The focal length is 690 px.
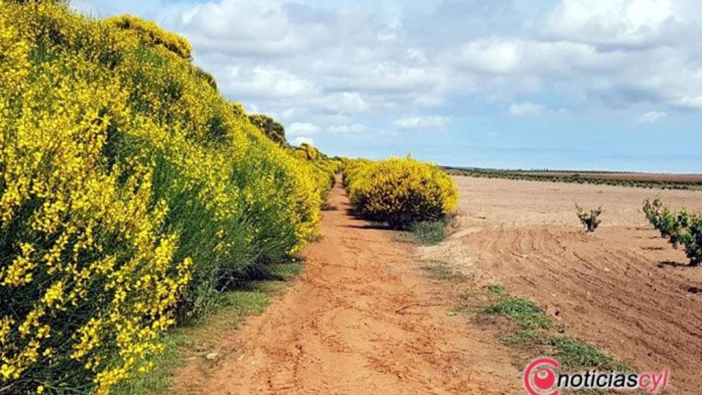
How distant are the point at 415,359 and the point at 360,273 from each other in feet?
23.0

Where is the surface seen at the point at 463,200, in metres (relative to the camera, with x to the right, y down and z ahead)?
(7.89, 0.22, 48.62)

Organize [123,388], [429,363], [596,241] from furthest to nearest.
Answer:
[596,241] > [429,363] > [123,388]

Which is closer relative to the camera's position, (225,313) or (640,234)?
(225,313)

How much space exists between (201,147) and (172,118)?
1.66 meters

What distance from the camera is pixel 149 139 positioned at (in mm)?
10234

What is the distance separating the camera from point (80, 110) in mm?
8672

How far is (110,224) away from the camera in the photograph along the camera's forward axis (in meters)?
6.03

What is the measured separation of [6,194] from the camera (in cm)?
513

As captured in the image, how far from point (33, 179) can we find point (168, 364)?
12.9 feet

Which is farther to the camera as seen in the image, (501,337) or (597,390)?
(501,337)

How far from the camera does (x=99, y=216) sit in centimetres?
583

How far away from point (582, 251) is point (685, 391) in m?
11.6

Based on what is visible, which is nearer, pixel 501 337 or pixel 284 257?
pixel 501 337

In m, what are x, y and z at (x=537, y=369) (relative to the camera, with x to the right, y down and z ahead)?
(2.43, 2.24, 8.98)

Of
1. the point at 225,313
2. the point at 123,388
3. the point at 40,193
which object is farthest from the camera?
the point at 225,313

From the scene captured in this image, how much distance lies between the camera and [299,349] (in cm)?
970

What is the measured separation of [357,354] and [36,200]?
520cm

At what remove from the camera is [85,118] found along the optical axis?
7.44m

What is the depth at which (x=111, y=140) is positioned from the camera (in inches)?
401

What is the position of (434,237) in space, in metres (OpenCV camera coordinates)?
(2.83, 1.36, 23.44)

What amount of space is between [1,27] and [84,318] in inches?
247

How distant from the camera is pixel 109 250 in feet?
20.1
